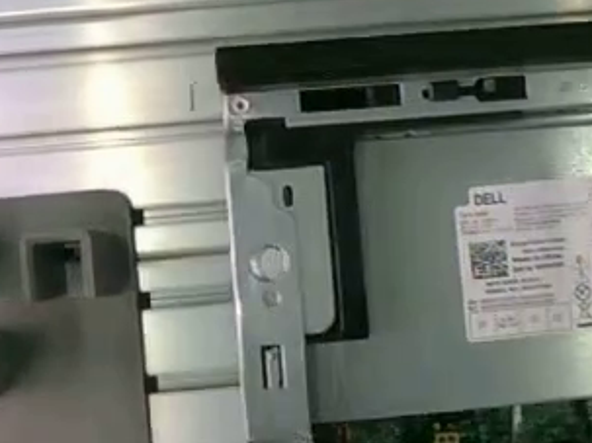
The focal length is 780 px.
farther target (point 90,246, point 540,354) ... Point 90,246.
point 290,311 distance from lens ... 19.9 centimetres.
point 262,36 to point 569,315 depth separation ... 16.2 centimetres.
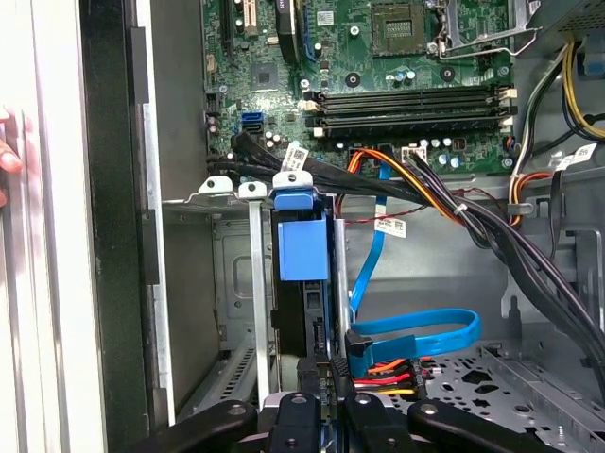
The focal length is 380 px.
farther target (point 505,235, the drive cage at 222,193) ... Point 505,235.
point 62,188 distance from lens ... 33.6 centimetres.
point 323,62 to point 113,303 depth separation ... 14.9 centimetres.
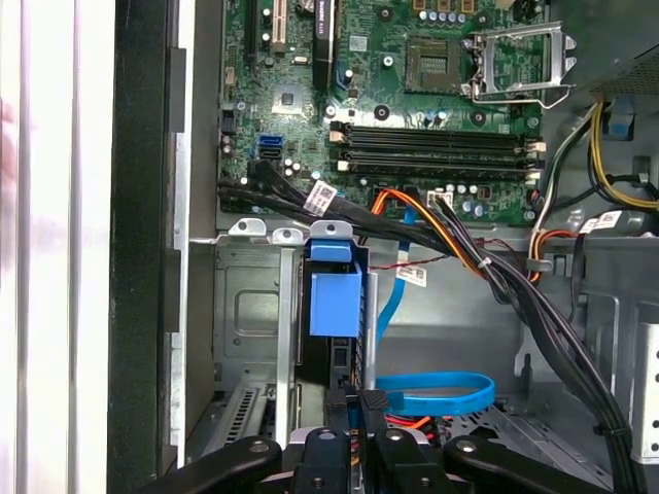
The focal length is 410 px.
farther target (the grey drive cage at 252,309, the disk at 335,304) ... The grey drive cage.
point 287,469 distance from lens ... 10.7 centimetres.
